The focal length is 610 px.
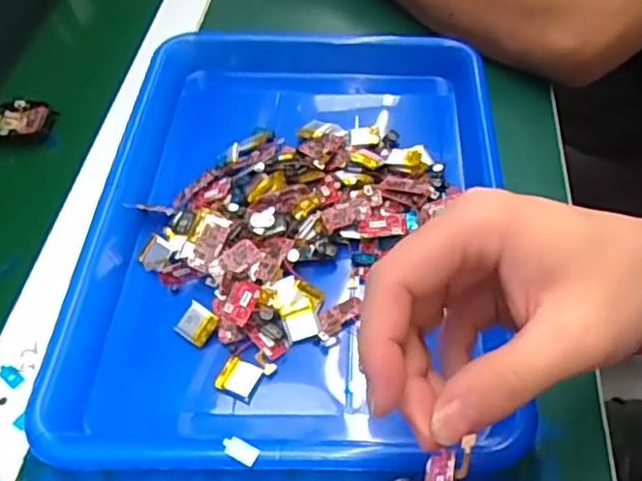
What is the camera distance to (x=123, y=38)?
3.948 feet

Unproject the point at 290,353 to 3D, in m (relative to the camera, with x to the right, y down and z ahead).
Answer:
(-0.016, 0.063, 0.345)

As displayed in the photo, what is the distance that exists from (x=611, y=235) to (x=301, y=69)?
33.5 centimetres

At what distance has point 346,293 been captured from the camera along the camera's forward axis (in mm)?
372

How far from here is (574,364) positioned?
197 millimetres

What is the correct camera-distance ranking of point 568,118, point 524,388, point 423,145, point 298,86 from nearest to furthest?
point 524,388 < point 423,145 < point 298,86 < point 568,118

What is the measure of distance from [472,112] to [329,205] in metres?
0.173

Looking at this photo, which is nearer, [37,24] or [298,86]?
[298,86]

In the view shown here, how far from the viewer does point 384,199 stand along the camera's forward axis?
392 mm

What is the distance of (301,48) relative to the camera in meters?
0.486

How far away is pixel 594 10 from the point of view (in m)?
0.419

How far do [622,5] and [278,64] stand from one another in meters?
0.258

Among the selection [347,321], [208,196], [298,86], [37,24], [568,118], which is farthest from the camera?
[37,24]

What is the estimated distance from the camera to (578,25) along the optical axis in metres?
0.427

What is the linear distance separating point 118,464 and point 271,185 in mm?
180

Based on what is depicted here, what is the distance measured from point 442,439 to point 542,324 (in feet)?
0.169

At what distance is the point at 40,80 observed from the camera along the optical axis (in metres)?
1.206

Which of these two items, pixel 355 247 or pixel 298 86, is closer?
pixel 355 247

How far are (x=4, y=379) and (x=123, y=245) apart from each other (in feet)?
0.319

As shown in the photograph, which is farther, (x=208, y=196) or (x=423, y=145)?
(x=423, y=145)

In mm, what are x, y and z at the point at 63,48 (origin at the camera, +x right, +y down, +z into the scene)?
(-473, -355, 1195)

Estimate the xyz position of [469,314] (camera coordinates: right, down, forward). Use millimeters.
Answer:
(62, 31, 253)

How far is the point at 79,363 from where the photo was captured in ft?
1.141
